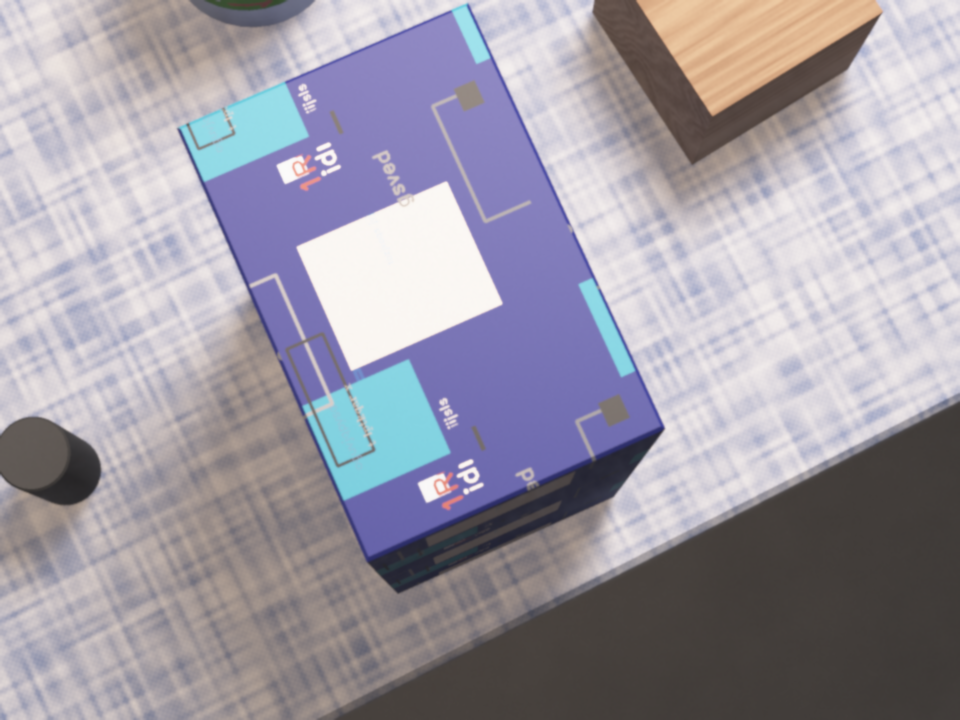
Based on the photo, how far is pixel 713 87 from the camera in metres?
0.524

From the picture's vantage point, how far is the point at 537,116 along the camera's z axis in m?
0.575

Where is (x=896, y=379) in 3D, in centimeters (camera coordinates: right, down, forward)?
(11.2, 0.5, 56.4)

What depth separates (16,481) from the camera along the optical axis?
1.693 ft

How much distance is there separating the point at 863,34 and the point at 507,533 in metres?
0.159

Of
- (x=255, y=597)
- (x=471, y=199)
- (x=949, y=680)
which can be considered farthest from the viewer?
(x=949, y=680)

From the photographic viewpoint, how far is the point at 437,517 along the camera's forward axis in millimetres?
401

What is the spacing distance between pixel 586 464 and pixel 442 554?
82 mm

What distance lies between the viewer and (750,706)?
125.8 cm

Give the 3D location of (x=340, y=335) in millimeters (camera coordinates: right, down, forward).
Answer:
(-27, -5, 406)

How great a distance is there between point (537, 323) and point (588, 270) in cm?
1.4

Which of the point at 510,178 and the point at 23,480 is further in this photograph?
the point at 23,480

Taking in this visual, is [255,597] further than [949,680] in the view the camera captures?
No

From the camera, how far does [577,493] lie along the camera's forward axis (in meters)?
0.477

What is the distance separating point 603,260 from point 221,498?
12.1 cm

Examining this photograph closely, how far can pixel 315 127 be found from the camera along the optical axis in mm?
412

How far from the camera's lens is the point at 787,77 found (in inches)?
21.02

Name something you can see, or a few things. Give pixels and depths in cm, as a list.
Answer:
- cylinder [48, 461]: 51.7 cm
